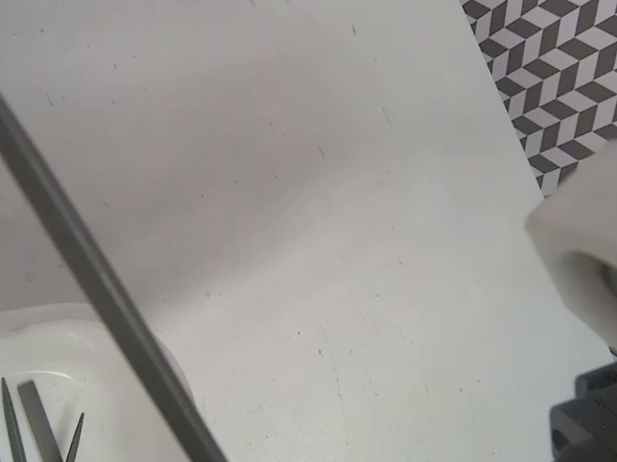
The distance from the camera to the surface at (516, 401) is 51 centimetres.
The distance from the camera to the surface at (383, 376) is 40 centimetres.
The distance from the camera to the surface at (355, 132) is 46 centimetres.
